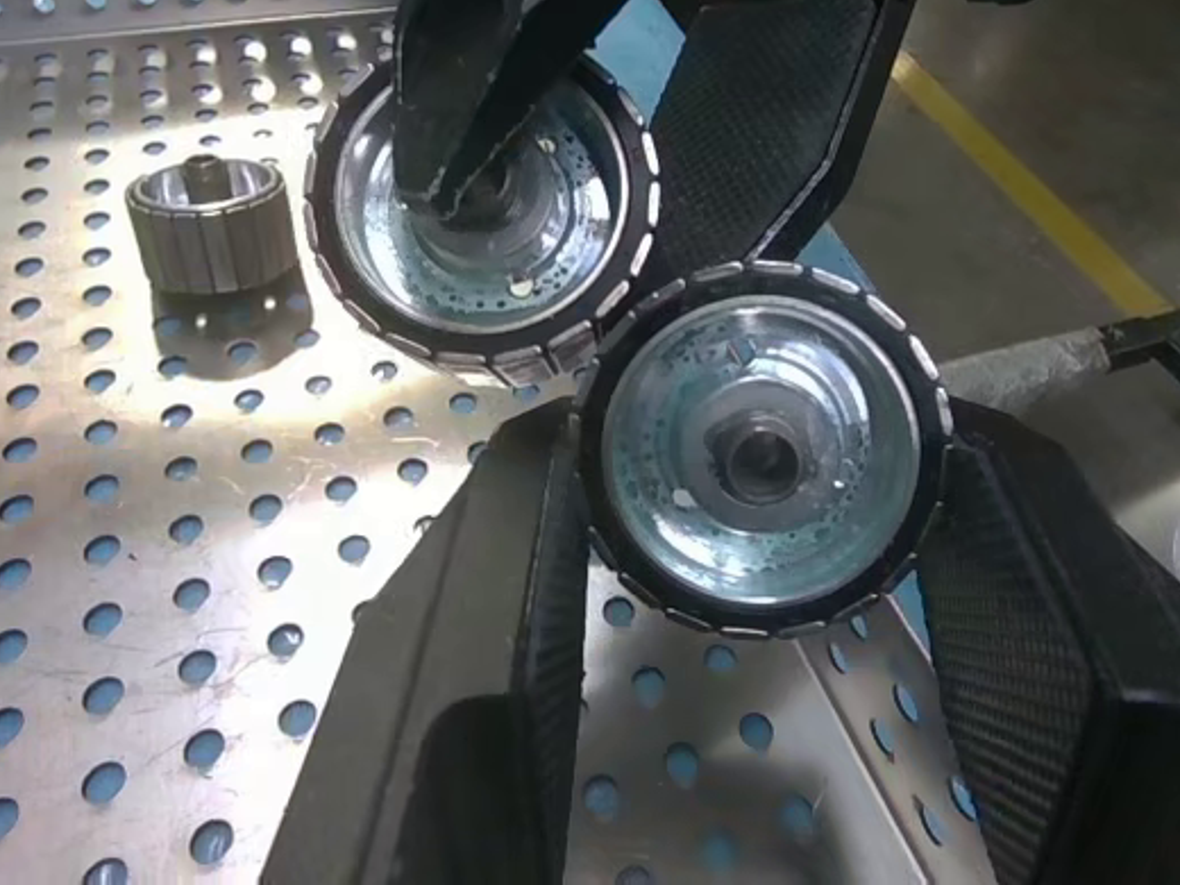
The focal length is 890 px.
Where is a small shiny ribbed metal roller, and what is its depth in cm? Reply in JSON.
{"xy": [212, 216], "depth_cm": 19.1}
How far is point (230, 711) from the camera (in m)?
0.143
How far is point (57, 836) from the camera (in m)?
0.128
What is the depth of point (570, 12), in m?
0.078
